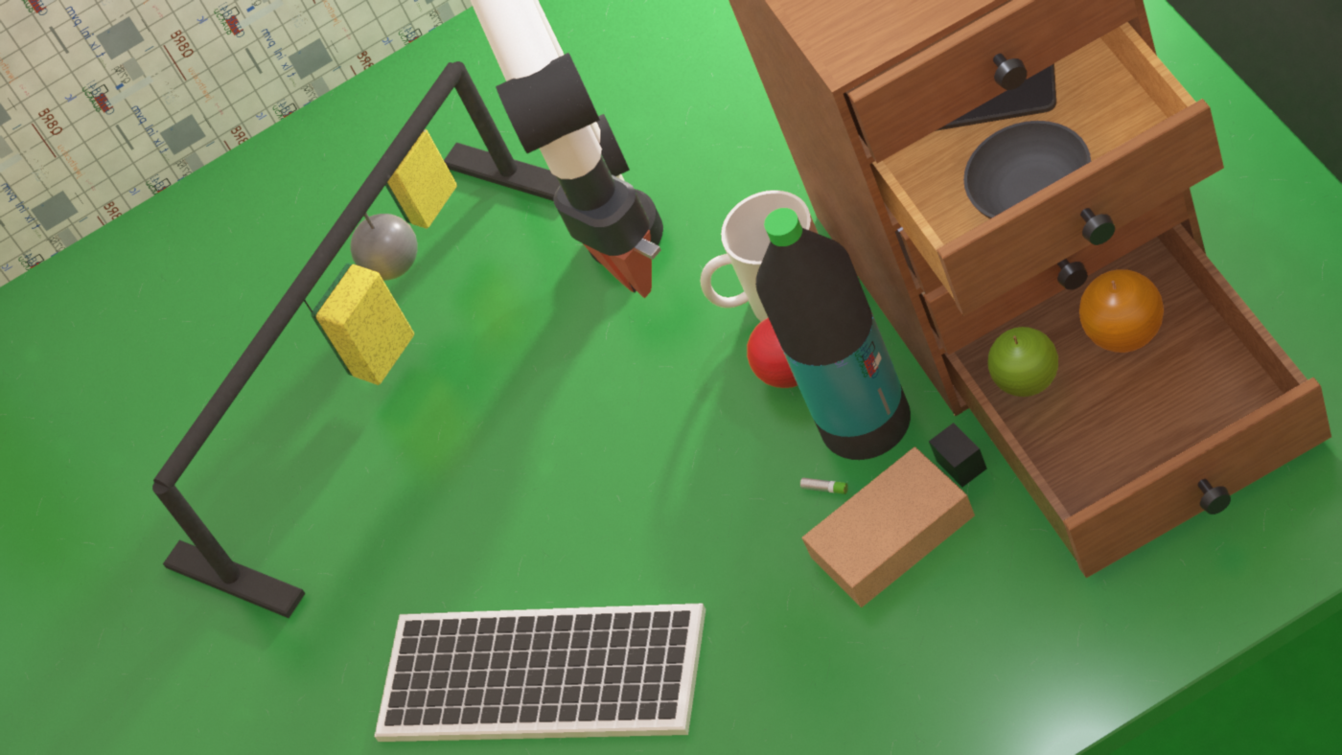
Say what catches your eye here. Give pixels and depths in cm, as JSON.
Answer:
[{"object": "block", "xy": [958, 455], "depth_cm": 278.4}, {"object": "keyboard", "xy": [543, 674], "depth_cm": 279.9}]

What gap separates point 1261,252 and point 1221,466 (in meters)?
0.28

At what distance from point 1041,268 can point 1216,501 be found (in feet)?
0.91

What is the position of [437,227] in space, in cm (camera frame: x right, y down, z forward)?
(-24.3, -15.6, 317.9)

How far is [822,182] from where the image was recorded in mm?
2849

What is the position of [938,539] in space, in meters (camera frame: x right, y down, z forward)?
(0.243, 0.147, 2.771)

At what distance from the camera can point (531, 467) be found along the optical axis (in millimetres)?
2963

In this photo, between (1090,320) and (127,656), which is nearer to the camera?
(1090,320)

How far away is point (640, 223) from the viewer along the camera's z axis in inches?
102.49

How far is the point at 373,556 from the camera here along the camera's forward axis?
2.96 m

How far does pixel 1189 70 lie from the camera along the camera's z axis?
3.01 metres

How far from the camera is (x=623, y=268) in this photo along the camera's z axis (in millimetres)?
2645

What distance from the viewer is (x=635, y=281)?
8.726ft

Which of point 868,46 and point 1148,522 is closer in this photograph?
point 868,46

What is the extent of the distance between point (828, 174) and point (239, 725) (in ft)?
2.50

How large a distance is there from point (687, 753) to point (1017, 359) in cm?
46.7

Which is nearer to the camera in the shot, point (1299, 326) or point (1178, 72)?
point (1299, 326)

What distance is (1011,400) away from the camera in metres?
2.83
